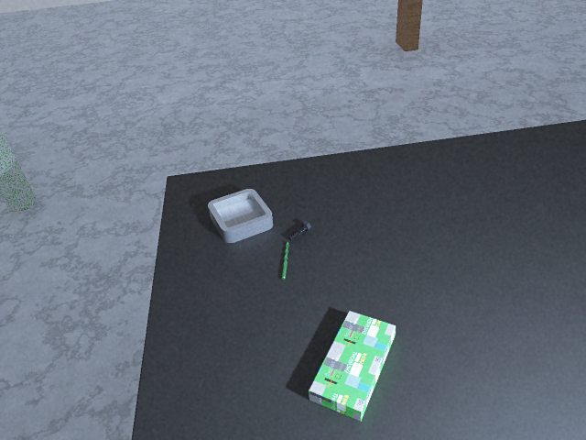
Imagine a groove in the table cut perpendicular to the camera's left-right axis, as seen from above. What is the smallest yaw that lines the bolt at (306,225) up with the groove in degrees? 47
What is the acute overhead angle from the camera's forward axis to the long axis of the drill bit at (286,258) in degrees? 8
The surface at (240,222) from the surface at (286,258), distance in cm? 11
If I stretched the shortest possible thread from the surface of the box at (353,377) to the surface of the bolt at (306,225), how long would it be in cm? 16
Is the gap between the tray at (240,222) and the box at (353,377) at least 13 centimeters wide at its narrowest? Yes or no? Yes.
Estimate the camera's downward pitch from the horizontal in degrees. 39
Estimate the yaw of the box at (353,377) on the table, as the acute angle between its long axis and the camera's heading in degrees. 30
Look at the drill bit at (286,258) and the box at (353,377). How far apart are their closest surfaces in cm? 11
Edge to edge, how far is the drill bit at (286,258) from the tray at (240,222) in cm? 5
